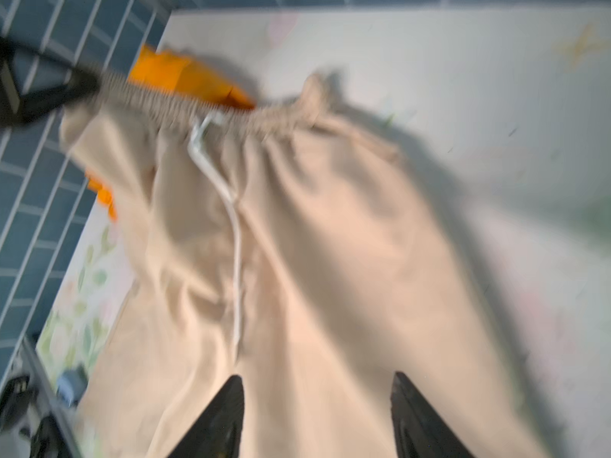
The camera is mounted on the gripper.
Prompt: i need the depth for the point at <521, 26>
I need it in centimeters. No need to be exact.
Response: About 23 cm from the camera.

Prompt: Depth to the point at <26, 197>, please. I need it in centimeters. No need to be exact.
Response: Somewhere near 51 cm.

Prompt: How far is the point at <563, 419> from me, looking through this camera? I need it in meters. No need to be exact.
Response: Looks like 0.17 m.

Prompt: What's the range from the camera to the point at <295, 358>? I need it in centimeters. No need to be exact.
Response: I'd say 26 cm.

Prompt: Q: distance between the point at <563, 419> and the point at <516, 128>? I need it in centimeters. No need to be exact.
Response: Somewhere around 21 cm.

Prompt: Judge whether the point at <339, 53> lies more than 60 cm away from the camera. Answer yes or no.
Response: no

